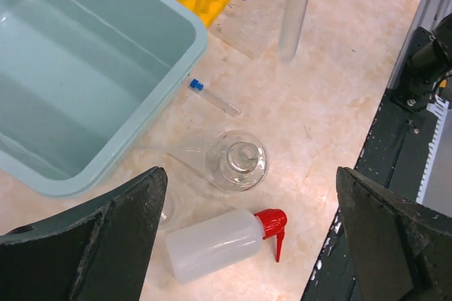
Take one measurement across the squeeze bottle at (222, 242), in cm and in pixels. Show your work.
Actual span ≈ 14.6 cm
Opposite edges: (169, 255), (285, 229)
Apparent span = √((285 - 169)² + (255 - 229)²) = 119 px
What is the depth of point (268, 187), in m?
0.425
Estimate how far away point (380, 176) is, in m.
0.476
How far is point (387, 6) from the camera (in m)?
0.604
